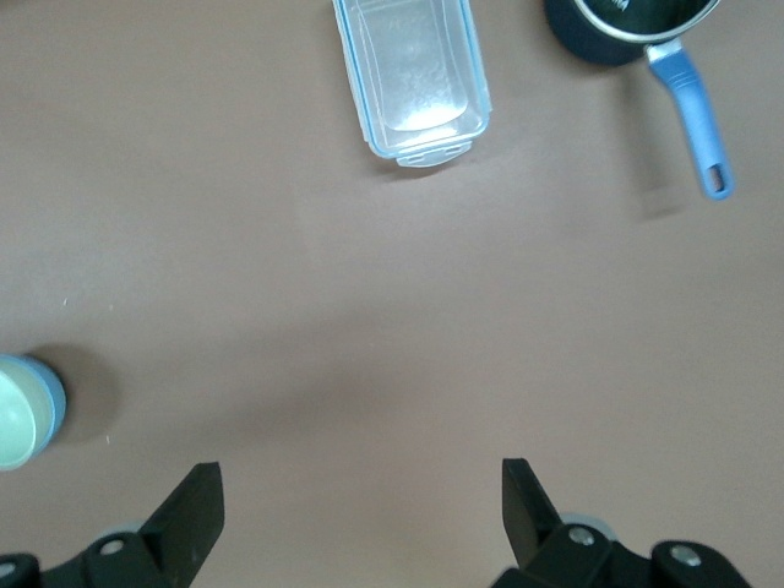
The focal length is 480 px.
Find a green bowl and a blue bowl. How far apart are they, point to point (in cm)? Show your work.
Green bowl: at (15, 418), depth ≈ 55.4 cm
Blue bowl: at (55, 406), depth ≈ 58.2 cm
Gap across the image ≈ 2.8 cm
Depth gap = 58.2 - 55.4 = 2.8 cm
Straight-line distance = √(gap across the image² + depth gap²) = √(2.8² + 2.8²) = 4.0 cm
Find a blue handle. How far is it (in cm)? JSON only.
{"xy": [696, 113], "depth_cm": 49.7}
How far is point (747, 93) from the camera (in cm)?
56.2
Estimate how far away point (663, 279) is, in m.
0.591
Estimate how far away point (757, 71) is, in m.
0.559
